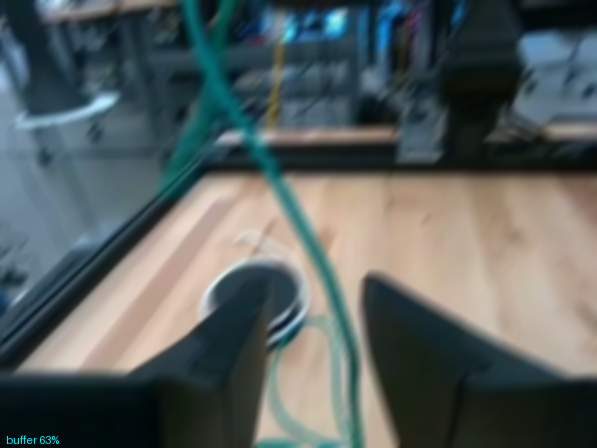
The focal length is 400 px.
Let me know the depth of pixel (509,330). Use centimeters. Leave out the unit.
29.8
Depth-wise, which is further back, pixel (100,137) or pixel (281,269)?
pixel (100,137)
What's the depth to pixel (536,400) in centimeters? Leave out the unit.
4.5
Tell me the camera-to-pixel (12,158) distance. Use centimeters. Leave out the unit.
311.6
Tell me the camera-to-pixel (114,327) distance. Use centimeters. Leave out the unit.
33.5
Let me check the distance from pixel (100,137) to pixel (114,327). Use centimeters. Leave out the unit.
342.3
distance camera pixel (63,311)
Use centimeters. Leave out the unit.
35.0
